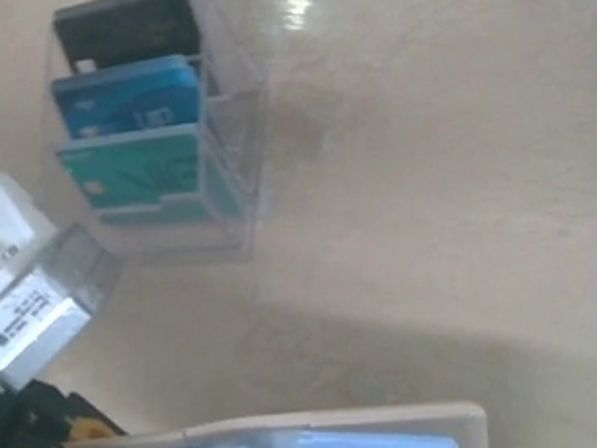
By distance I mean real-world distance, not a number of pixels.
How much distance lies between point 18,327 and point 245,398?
0.523 feet

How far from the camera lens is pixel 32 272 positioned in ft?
0.71

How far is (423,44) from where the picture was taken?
1.225ft

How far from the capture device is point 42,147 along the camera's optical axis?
474mm

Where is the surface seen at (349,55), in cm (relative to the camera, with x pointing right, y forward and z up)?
(2.6, 39.1, 8.6)

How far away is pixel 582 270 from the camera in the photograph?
312 millimetres

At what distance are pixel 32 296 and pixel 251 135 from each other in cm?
19.4

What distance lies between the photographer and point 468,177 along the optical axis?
344 millimetres

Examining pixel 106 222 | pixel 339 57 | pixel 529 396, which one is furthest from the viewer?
pixel 106 222

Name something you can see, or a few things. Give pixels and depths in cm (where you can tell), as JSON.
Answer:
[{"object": "credit cards", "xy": [130, 96], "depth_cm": 37.5}, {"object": "clear stand", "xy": [233, 149]}]

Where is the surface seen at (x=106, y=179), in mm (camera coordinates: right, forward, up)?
(-99, 391, 23)

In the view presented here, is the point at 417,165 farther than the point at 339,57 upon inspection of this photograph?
No

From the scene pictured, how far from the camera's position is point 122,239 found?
42.1 centimetres

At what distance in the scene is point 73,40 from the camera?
1.287 ft

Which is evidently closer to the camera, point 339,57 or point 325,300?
point 325,300

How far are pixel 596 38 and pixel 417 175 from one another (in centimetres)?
9.5

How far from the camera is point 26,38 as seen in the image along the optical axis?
516mm

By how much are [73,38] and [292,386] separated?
209 millimetres
